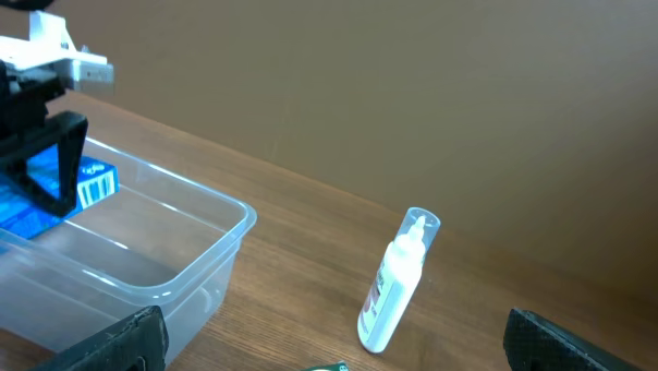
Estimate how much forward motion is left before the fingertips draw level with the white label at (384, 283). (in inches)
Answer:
7.0 in
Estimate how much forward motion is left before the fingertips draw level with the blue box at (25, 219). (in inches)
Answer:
5.6 in
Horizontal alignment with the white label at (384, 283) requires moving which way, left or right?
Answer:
right
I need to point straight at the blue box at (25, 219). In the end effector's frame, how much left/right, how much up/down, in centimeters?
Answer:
22.4 cm left, 4.6 cm down
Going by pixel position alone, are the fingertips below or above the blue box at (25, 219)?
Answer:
below
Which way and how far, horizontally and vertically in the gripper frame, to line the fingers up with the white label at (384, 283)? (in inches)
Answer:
1.3 in right, 5.0 in down
